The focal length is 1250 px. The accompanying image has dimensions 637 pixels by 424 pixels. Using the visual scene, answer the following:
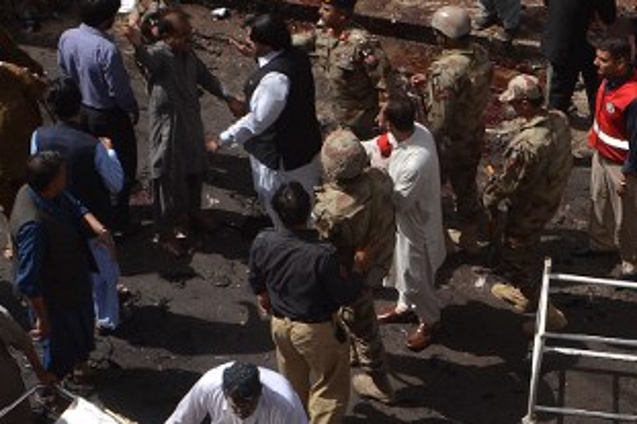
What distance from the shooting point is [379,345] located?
7235mm

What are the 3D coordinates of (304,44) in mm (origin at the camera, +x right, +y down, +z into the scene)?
(-86, -1101, 8266)

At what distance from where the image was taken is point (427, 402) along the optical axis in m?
7.36

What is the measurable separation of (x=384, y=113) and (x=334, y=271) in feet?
4.18

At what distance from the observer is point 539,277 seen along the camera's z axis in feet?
26.6

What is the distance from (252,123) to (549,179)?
184 centimetres

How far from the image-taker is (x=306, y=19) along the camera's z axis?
10846mm

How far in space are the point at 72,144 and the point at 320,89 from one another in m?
3.12

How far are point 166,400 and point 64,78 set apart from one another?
1.99 m

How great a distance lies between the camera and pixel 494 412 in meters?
7.26

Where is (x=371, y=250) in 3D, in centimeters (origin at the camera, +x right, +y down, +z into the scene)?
(29, 21, 674)

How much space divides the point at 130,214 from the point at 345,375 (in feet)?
9.23

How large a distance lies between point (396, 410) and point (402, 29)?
4259mm

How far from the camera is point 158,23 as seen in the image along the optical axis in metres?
7.94

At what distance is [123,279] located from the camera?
27.6 ft

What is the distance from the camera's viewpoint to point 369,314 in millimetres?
7075

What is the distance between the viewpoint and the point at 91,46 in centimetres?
794

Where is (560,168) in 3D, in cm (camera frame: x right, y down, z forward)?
(146, -26, 743)
